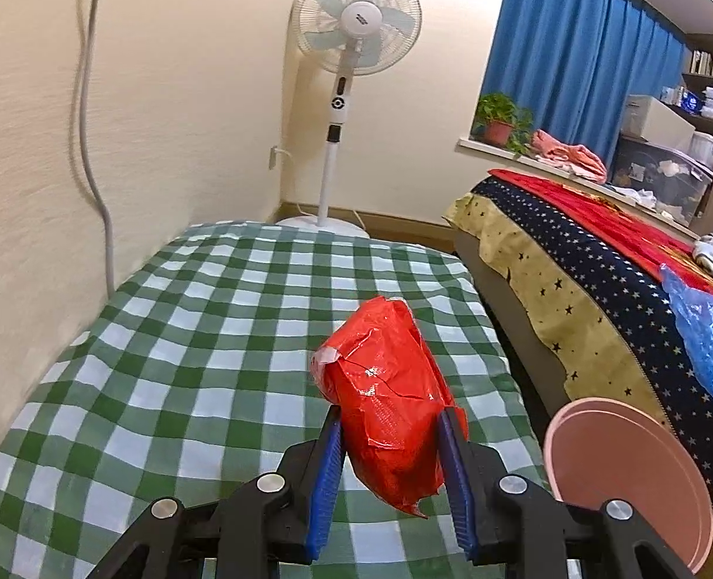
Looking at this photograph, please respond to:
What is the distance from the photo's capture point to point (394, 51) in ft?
3.473

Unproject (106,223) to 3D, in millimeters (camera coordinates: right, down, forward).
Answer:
(-291, -84, 341)

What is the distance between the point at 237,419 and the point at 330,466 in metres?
0.198

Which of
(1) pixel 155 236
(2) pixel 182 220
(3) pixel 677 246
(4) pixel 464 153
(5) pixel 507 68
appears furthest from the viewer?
(5) pixel 507 68

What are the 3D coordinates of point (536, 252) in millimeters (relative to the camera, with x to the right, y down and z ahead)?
(386, -88, 710)

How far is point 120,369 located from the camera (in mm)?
267

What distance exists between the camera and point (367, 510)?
20.6 cm

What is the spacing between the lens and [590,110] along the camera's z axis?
72.07 inches

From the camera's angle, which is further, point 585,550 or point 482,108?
point 482,108

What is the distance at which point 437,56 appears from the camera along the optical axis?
1267mm

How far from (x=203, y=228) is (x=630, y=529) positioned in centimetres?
63.2

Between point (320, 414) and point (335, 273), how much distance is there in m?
0.256

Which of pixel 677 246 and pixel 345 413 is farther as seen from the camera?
pixel 677 246

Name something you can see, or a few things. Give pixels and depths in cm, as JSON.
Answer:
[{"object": "red wrapper", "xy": [387, 394], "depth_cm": 10.9}, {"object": "checked worktop", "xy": [188, 354], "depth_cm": 31.1}]

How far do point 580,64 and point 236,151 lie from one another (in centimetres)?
224.9

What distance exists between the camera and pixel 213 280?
434mm

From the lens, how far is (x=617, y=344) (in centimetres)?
42.8

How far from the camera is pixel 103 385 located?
24.2cm
